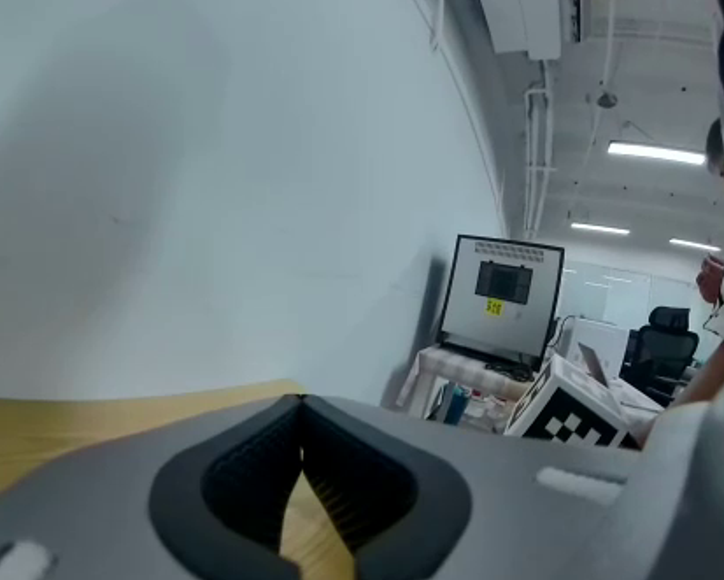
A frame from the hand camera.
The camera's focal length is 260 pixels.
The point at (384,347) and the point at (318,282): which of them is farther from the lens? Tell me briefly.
The point at (384,347), it's more distant.

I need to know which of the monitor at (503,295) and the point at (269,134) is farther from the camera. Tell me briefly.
Farther: the monitor at (503,295)

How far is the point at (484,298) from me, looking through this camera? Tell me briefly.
Its depth is about 41.3 inches.

